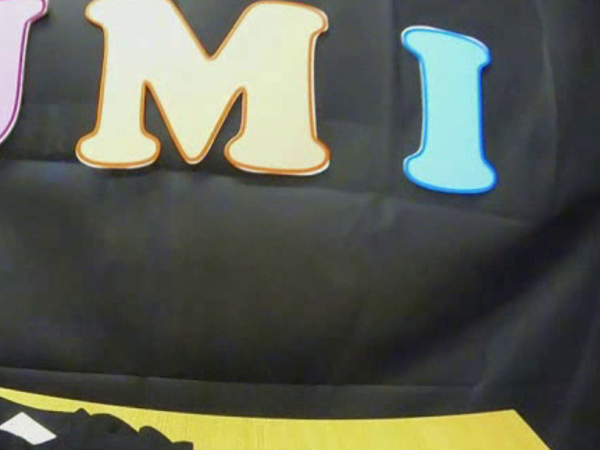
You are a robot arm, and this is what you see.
Please tell me the depth of the point at (334, 122) as seen from the camera.
roughly 65 centimetres

Please tell me the depth of the point at (425, 193) as seen from the camera.
roughly 68 centimetres

Please tell me the depth of the point at (515, 435) as seen from the camera.
roughly 52 centimetres

Please tell me the depth of the point at (146, 240) as seen from the camera.
roughly 62 centimetres

Please tell me the depth of the point at (357, 314) as seen from the camera.
roughly 69 centimetres

